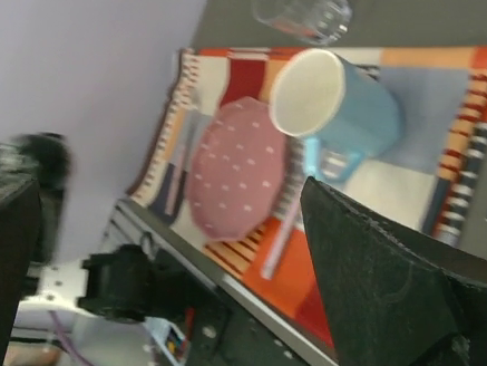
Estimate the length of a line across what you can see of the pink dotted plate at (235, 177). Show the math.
True span: about 19.3 cm
Edge pixels: (210, 240), (263, 102)
Span in pixels = sqrt((263 - 210)^2 + (240 - 102)^2) = 148 px
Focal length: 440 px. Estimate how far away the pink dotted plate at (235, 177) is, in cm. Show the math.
Distance from the camera = focal length * true span / span in pixels = 440 * 19.3 / 148 = 57.4 cm
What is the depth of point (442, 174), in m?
0.362
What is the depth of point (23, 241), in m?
0.133
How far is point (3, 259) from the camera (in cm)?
11.7
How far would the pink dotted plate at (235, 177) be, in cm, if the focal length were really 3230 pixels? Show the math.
Distance from the camera = focal length * true span / span in pixels = 3230 * 19.3 / 148 = 421.2 cm
